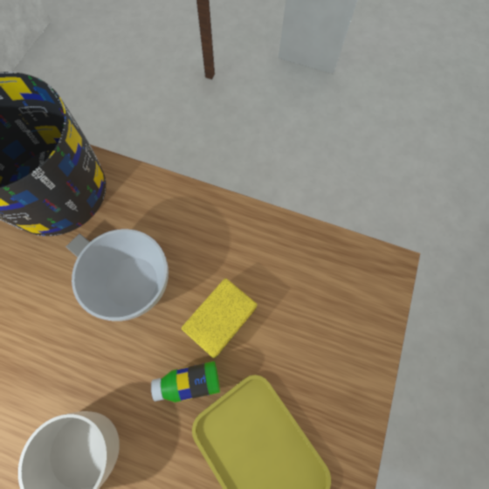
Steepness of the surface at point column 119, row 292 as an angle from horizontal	0 degrees
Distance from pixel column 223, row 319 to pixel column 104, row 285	21.4 centimetres
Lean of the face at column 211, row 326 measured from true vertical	90 degrees
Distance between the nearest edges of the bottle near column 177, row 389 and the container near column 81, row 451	6.8 centimetres
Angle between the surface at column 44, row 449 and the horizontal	83 degrees
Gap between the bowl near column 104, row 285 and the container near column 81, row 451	12.7 centimetres
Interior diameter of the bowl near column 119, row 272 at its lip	13.6 centimetres
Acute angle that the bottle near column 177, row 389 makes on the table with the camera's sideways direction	11 degrees
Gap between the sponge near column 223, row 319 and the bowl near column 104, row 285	5.4 centimetres
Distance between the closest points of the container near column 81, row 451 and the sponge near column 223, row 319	16.3 centimetres
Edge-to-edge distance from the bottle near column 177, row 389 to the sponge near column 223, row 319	0.5 centimetres
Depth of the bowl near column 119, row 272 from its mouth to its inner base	6.2 centimetres
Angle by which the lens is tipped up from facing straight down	20 degrees
